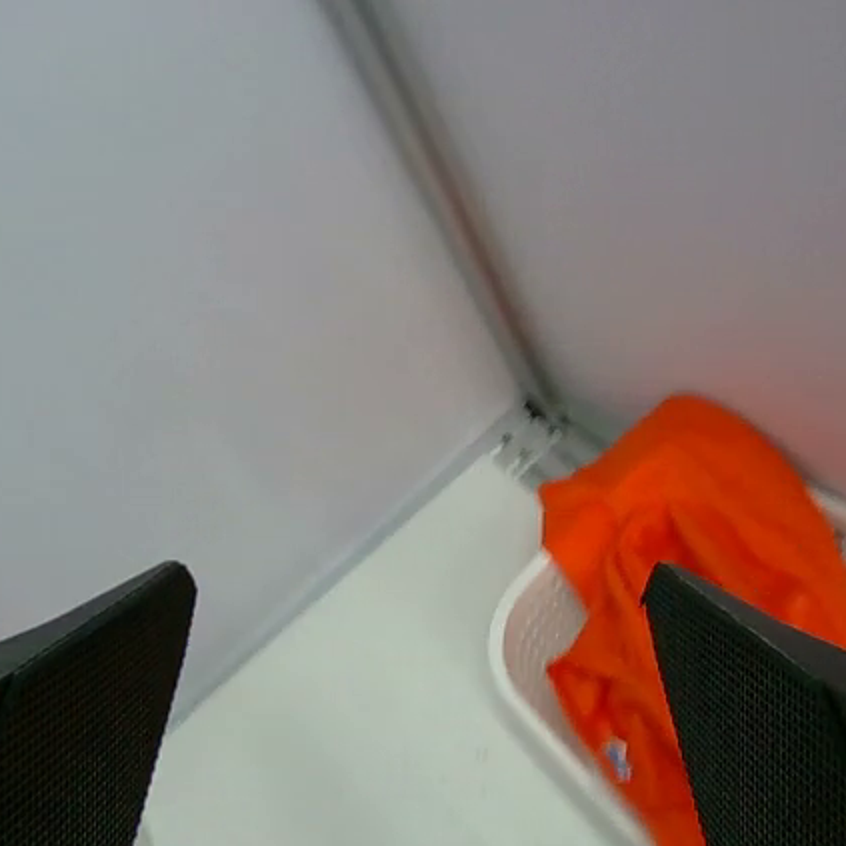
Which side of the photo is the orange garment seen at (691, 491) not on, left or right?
left
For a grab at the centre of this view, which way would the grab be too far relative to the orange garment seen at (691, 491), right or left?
left
